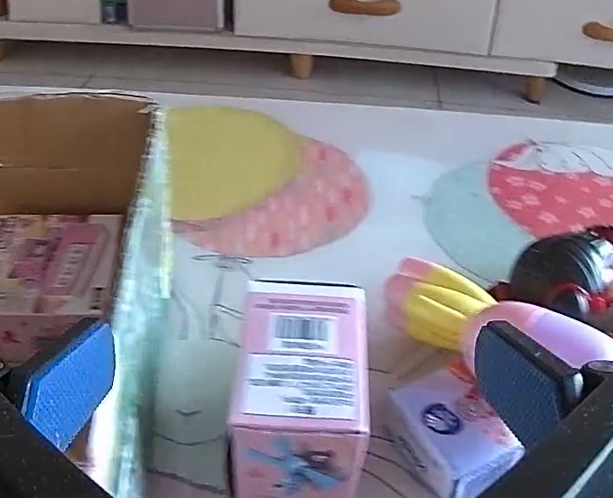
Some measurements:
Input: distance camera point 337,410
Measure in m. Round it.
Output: 0.22
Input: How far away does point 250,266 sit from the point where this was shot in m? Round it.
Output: 0.35
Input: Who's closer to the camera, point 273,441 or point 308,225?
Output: point 273,441
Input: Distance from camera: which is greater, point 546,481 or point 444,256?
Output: point 444,256
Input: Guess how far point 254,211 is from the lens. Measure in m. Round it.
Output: 0.39
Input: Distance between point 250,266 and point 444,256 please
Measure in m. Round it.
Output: 0.10
